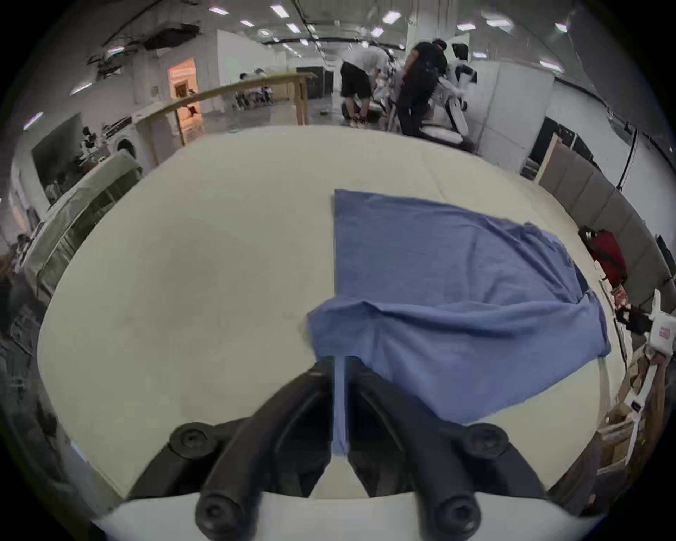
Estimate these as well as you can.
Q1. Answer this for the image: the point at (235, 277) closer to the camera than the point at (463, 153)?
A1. Yes.

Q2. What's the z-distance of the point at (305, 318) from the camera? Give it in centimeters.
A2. 18.5

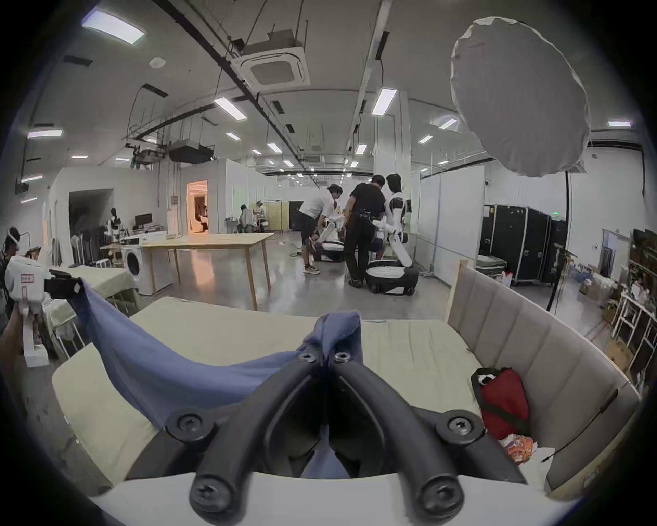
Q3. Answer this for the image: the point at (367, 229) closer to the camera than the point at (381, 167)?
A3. Yes.

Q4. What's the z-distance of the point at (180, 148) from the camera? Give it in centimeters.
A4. 427.2

